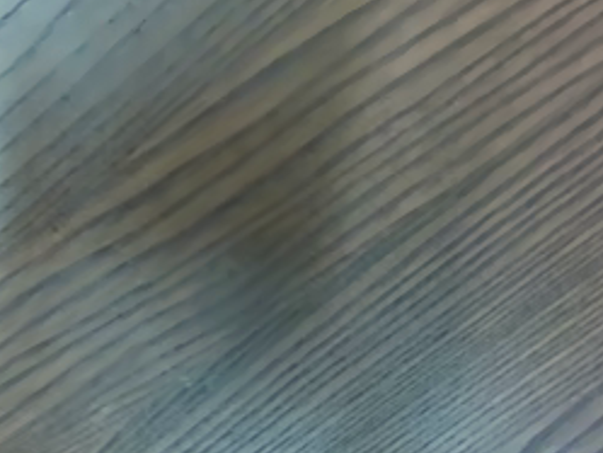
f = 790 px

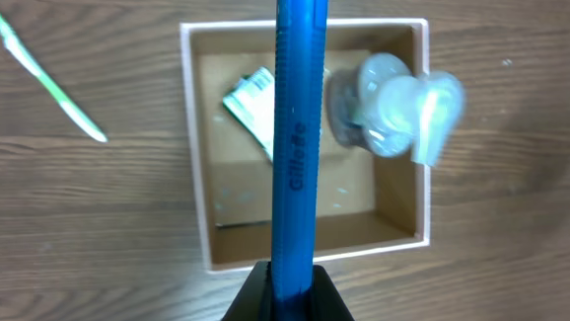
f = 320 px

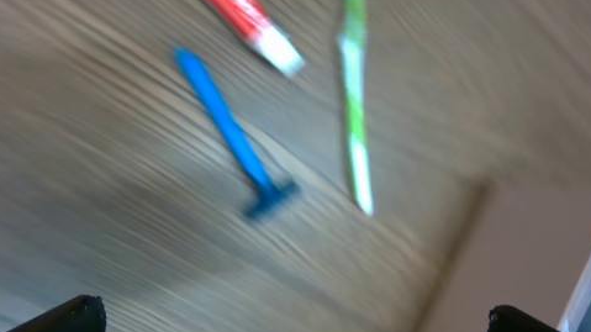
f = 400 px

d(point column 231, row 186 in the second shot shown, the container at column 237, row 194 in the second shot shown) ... 1.1 centimeters
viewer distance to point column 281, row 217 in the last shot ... 27.7 centimeters
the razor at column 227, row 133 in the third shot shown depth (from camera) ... 25.0 centimeters
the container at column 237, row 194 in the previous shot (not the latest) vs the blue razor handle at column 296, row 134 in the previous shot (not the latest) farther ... the container
